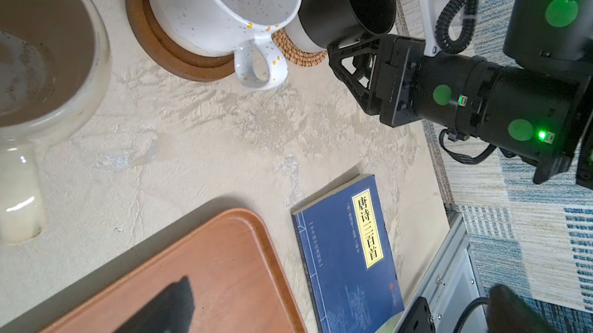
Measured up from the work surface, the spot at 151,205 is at 0 millimetres.
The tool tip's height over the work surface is 209 millimetres.
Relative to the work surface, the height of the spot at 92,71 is 93 millimetres.
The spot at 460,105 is 190 millimetres above the work surface.
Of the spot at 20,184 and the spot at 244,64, the spot at 244,64 is lower.
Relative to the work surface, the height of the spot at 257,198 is 0 millimetres.
